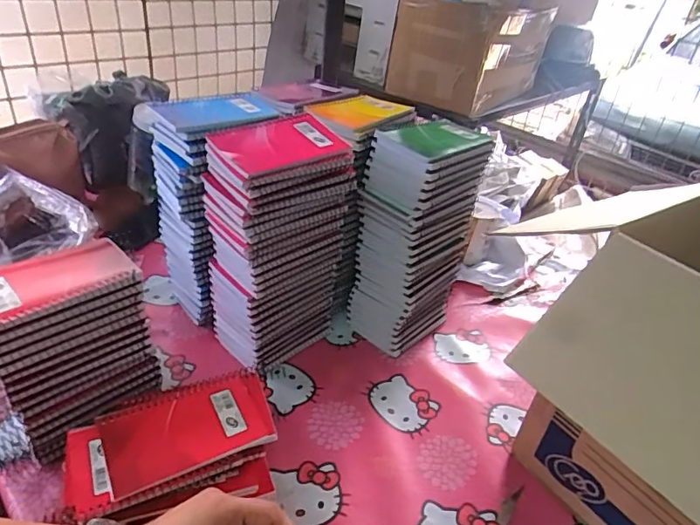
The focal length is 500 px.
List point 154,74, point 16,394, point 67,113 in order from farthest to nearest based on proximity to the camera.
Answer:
point 154,74 > point 67,113 > point 16,394

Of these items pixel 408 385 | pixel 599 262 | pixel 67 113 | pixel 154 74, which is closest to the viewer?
pixel 599 262

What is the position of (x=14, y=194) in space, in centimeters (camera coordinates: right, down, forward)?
(-46.4, -9.4, 68.9)

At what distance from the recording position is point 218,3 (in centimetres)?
109.1

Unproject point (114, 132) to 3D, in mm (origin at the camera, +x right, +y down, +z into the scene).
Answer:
(-420, -233, 889)

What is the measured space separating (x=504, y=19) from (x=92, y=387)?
98.1 cm

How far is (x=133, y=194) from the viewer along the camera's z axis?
943mm

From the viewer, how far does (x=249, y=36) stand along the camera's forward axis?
118.6 centimetres

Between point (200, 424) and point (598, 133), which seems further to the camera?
point (598, 133)

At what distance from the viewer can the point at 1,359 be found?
41.6cm

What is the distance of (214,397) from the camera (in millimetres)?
478

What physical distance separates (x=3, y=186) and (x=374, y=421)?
0.59 meters

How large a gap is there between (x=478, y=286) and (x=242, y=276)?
42.4 centimetres

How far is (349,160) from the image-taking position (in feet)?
1.76

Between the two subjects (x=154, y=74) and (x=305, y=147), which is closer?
(x=305, y=147)

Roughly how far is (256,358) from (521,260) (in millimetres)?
512

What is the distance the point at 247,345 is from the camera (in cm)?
60.9

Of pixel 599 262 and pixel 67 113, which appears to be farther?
pixel 67 113

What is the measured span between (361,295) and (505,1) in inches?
27.54

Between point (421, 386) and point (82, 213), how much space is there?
19.60 inches

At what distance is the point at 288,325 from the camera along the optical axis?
626mm

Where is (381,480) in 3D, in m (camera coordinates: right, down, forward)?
(0.033, 0.230, 0.523)

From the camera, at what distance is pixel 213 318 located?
0.66 m
